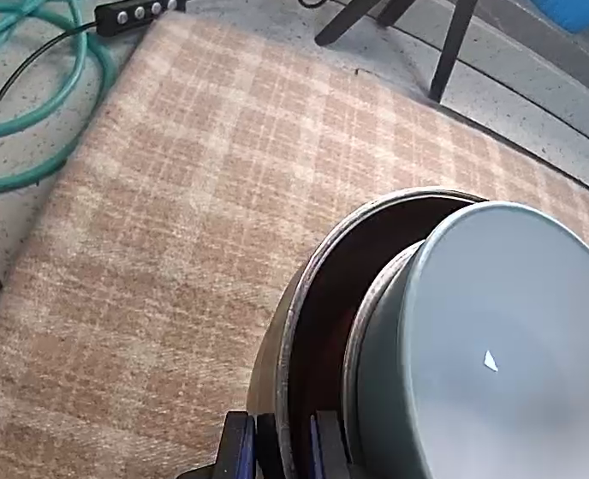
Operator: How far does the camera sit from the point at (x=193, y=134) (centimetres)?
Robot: 26.9 cm.
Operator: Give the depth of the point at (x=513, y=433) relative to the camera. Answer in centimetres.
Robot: 13.3 cm.
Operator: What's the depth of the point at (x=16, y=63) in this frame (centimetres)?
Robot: 29.2 cm.
